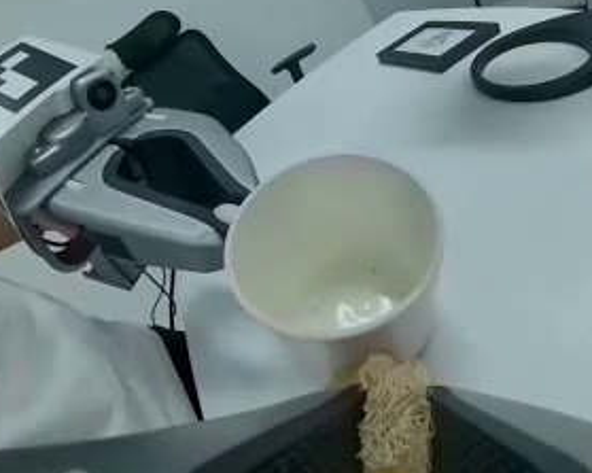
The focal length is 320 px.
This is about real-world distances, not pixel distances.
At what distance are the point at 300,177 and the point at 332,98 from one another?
357 millimetres

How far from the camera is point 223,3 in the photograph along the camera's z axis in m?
1.456

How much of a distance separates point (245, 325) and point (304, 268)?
0.133 metres

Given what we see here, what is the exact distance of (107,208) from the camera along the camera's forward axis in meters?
0.151

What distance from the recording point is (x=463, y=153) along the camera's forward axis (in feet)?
0.755

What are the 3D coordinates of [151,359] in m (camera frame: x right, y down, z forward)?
(-0.132, 0.107, 0.285)

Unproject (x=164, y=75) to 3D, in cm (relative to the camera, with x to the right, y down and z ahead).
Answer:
(-56.2, -63.5, 126.4)

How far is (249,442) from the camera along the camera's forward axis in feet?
0.226

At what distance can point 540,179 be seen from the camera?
6.77 inches

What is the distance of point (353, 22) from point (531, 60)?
1.978m

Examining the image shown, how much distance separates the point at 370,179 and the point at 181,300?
0.288 meters

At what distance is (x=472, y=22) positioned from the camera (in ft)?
1.117

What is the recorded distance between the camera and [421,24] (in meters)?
0.461

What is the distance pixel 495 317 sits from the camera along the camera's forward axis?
0.147 metres

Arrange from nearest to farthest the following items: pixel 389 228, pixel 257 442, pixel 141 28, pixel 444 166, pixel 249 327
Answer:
pixel 257 442
pixel 389 228
pixel 444 166
pixel 249 327
pixel 141 28

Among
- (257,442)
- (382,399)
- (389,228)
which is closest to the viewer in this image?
(257,442)

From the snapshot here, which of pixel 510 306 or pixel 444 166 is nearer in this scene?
pixel 510 306

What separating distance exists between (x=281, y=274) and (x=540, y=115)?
23.8 cm

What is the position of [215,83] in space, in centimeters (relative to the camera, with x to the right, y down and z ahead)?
(-37.7, -65.5, 138.3)

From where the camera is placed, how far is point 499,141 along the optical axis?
0.213 meters

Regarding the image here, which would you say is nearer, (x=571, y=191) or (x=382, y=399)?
(x=382, y=399)

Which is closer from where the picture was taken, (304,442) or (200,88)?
(304,442)

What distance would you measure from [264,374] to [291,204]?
14.2 cm
